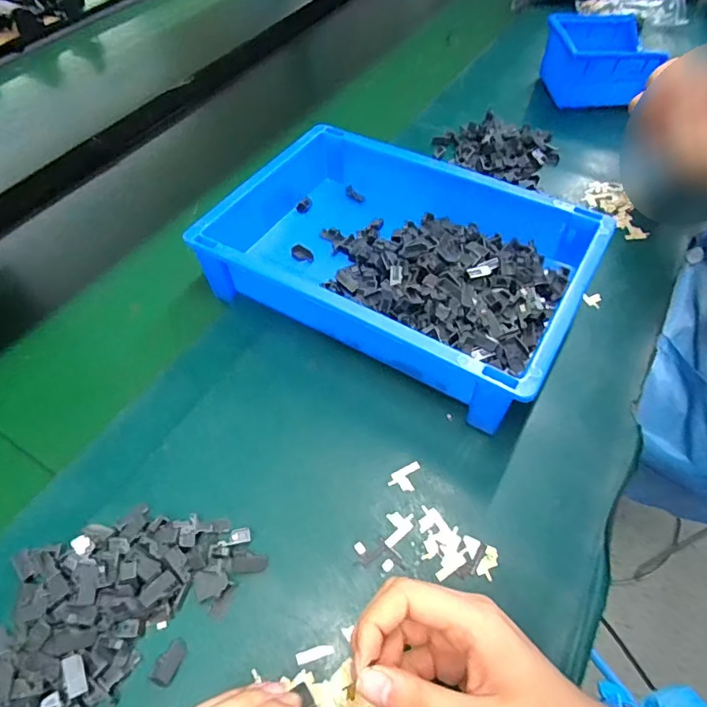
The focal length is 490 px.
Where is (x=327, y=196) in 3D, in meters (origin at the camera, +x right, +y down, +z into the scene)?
(-0.028, -0.169, 0.530)

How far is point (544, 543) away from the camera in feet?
1.098

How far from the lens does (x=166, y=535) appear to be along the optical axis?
1.051 feet

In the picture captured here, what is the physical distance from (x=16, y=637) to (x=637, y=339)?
0.501m

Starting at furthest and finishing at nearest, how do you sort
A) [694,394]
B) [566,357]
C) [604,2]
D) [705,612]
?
[705,612] → [604,2] → [694,394] → [566,357]

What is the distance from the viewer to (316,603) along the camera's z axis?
311mm

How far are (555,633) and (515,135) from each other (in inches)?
20.04

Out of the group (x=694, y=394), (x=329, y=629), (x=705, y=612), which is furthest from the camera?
(x=705, y=612)

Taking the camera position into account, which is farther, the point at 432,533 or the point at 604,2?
the point at 604,2

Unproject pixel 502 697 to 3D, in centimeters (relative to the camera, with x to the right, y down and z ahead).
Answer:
(6.9, 16.0, 22.9)

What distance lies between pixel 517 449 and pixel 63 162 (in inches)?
23.81

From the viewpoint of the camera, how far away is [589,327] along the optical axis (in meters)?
0.445

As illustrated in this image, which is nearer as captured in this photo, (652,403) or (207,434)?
(207,434)

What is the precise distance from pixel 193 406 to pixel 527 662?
27.9cm

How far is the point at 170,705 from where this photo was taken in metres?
0.276

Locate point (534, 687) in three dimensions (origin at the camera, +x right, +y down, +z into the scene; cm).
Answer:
(8.5, 15.7, 23.2)

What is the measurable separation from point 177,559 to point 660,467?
60.7cm

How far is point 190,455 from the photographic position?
36.5cm

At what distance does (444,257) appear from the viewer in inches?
16.81

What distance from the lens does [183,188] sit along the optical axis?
688 millimetres

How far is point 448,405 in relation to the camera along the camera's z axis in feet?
1.293

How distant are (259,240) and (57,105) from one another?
52.1 cm

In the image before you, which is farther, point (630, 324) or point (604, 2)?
point (604, 2)
